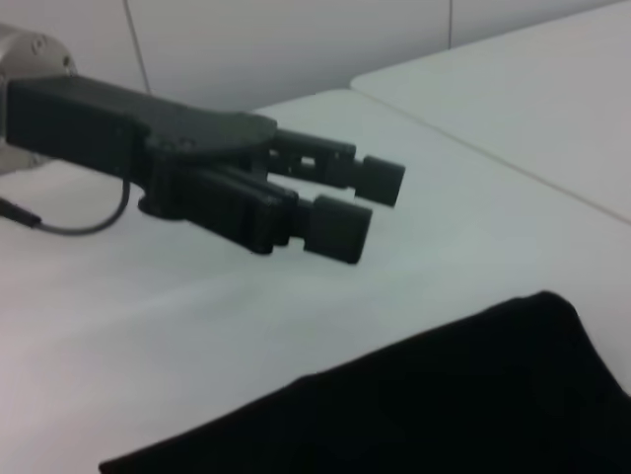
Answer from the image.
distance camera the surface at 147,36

63.7cm.

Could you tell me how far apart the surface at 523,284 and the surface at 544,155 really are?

17.9cm.

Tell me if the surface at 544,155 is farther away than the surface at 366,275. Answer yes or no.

Yes.

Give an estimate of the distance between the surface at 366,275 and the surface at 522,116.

28.2cm.

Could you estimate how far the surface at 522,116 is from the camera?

56.8cm.

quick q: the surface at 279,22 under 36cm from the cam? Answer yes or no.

No.

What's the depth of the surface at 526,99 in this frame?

60.3cm.

